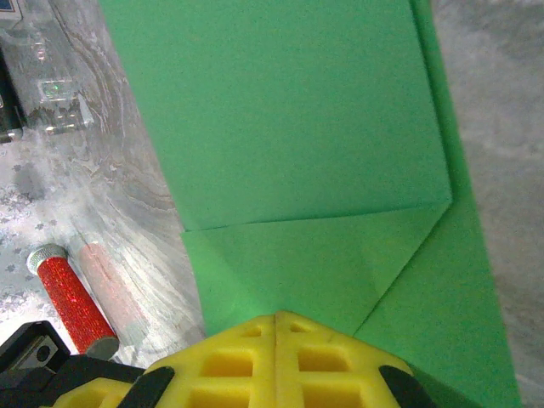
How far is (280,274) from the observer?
8.8 centimetres

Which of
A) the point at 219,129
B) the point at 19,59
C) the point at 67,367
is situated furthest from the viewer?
the point at 19,59

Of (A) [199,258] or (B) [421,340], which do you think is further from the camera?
(A) [199,258]

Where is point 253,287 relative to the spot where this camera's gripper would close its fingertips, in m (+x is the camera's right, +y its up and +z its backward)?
(-0.007, 0.010, -0.007)

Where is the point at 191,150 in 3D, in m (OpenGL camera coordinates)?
(-0.025, 0.017, -0.103)

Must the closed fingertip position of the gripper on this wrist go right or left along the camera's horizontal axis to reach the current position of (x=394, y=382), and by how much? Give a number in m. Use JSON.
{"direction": "right", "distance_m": 0.020}

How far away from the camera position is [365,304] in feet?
0.223

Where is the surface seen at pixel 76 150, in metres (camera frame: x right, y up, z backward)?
(-0.136, 0.037, -0.228)

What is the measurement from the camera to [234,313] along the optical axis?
116mm

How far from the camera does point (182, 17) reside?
0.084 meters

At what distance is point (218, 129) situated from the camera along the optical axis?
0.288ft

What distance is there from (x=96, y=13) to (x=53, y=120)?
0.165 m

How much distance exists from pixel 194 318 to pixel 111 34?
122mm

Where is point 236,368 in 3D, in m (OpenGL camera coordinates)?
(-0.008, -0.036, -0.073)

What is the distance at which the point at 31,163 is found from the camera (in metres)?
0.493

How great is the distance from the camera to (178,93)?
0.098 m

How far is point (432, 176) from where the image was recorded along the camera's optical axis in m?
0.049

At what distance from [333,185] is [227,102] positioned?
0.036 m

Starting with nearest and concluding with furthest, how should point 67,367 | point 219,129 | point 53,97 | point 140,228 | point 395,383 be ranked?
1. point 395,383
2. point 219,129
3. point 67,367
4. point 140,228
5. point 53,97

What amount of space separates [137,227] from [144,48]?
9.9 cm

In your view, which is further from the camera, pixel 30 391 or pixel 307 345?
pixel 30 391

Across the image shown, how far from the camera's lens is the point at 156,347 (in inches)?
9.28

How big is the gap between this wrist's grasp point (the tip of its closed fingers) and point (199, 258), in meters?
0.045

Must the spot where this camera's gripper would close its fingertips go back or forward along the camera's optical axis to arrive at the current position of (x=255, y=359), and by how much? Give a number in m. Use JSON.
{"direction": "back", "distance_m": 0.025}

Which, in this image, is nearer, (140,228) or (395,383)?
(395,383)

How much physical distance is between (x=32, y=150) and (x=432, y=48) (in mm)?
516

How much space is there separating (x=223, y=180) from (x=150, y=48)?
0.160 ft
